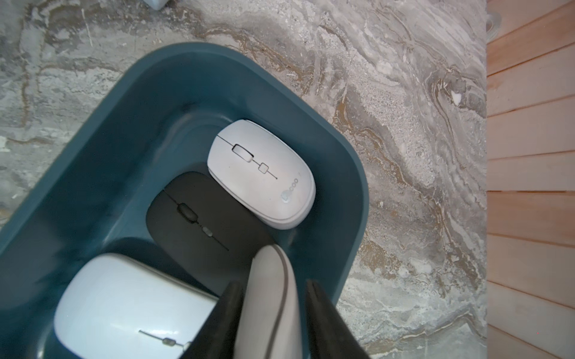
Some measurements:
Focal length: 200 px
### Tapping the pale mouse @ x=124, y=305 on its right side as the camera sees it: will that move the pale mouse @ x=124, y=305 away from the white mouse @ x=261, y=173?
yes

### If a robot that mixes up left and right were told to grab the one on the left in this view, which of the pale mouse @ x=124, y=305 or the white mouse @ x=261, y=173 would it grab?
the white mouse

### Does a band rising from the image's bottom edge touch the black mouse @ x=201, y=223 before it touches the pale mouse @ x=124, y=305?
no

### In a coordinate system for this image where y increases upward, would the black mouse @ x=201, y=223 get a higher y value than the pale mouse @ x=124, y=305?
yes

